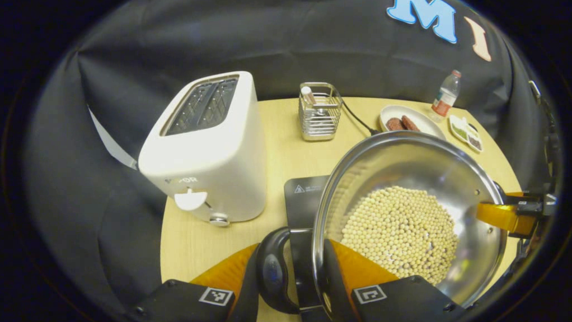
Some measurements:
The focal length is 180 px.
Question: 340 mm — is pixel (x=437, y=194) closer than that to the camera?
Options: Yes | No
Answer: Yes

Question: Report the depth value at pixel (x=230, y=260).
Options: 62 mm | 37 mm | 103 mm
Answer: 103 mm

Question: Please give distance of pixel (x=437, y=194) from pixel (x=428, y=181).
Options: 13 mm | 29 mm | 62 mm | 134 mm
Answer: 29 mm

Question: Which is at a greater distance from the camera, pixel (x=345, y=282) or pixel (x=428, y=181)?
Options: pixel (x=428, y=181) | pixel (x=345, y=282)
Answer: pixel (x=428, y=181)

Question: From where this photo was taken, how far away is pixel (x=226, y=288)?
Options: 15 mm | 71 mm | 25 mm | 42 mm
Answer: 71 mm

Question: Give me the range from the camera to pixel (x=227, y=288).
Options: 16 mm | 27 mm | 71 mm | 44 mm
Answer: 71 mm

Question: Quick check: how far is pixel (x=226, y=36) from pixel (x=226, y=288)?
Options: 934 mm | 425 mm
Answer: 425 mm

